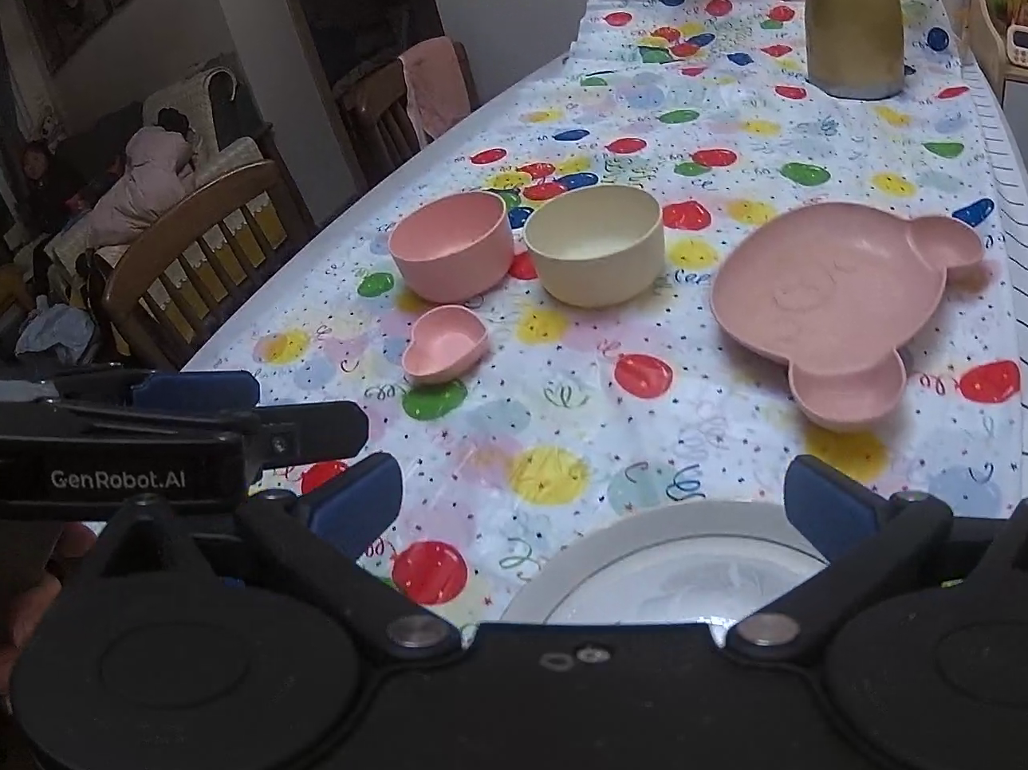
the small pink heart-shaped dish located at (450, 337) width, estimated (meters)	0.07
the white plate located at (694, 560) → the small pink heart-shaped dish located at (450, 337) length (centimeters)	27
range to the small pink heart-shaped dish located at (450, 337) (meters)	0.46
